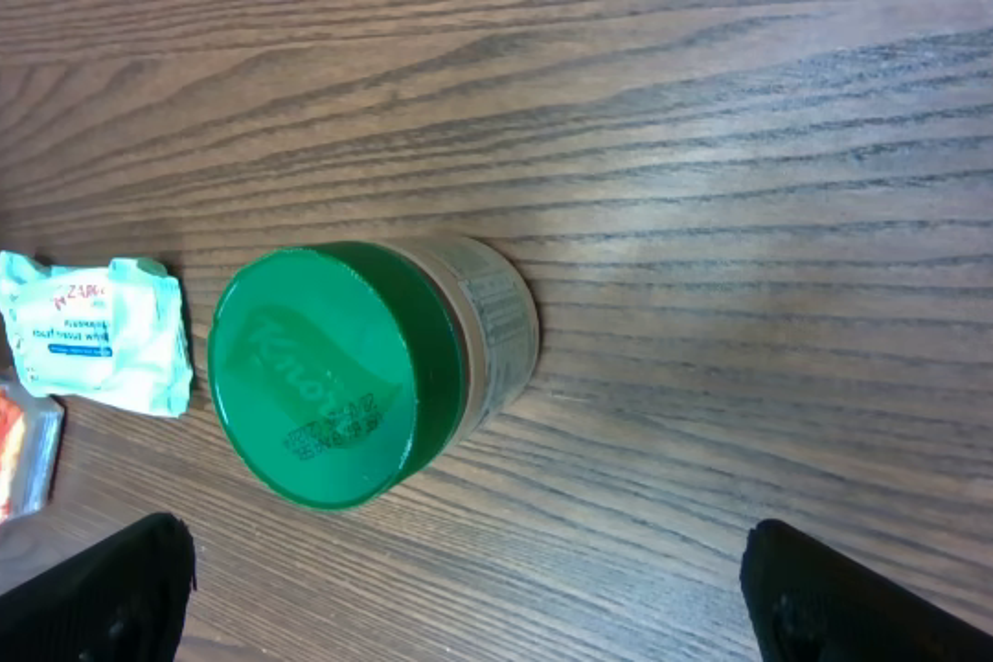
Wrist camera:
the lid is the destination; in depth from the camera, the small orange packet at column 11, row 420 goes closer
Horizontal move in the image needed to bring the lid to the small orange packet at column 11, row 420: left.
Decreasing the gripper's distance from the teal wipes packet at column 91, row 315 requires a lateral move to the left.
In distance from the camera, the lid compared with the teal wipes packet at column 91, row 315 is closer.
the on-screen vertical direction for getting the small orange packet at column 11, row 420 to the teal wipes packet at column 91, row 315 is up
